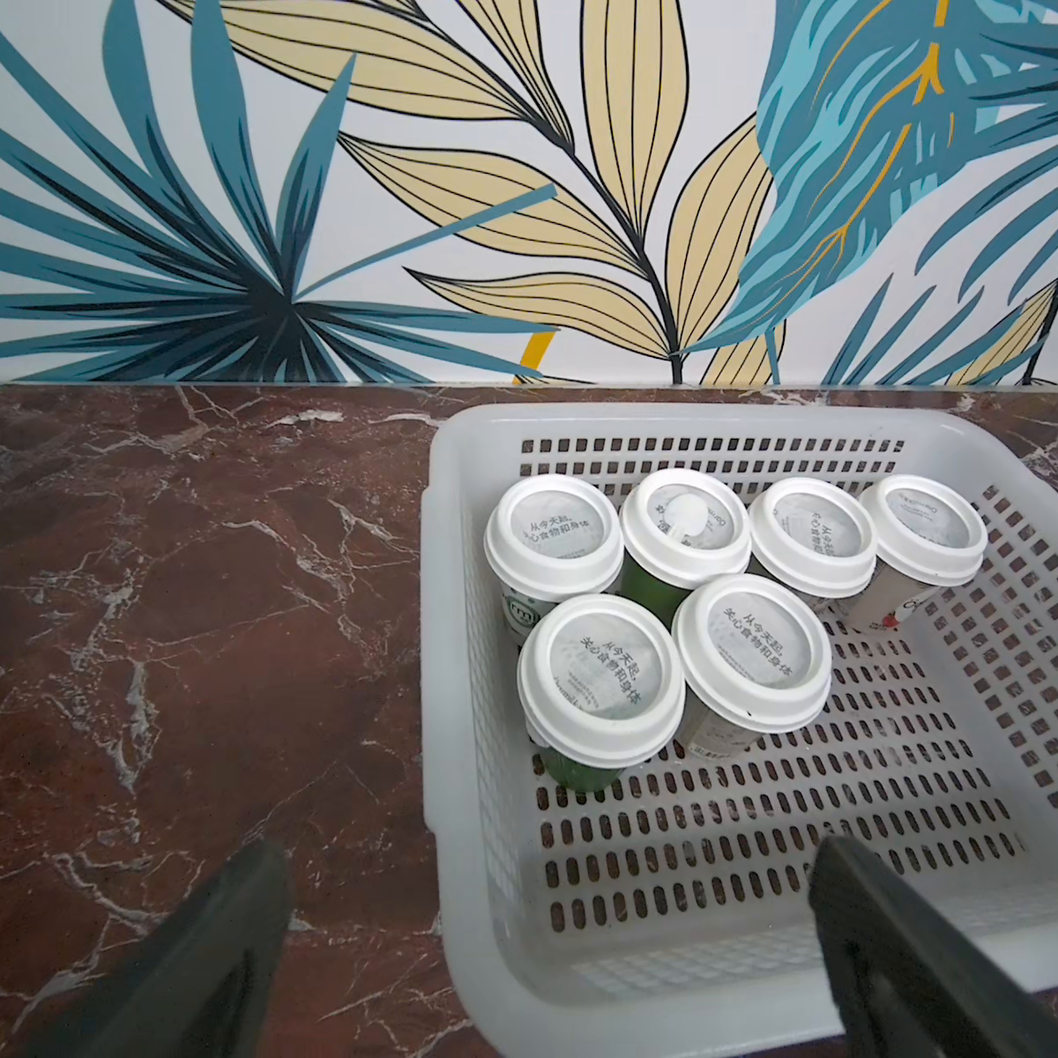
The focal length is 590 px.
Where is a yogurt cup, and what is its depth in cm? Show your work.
Pixel: (752, 641)
Edge pixels: (684, 668), (831, 664)
Apparent size = √((831 - 684)² + (668 - 664)²) = 147 px
Real size ≈ 6.5 cm
Depth = focal length × real size / apparent size = 590 × 6.5 / 147 = 26.1 cm
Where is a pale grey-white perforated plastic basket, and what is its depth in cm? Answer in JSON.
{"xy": [1034, 747], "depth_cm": 32.2}
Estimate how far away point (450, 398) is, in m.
0.503
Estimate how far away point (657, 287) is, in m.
0.525
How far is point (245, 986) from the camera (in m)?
0.083
